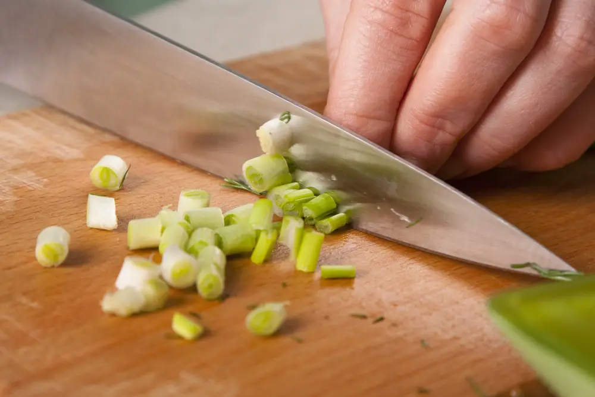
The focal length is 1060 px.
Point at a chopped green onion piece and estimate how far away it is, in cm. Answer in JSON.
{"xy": [266, 172], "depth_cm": 27.9}
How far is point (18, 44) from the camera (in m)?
0.32
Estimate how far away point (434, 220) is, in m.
0.26
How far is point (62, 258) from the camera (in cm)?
25.3
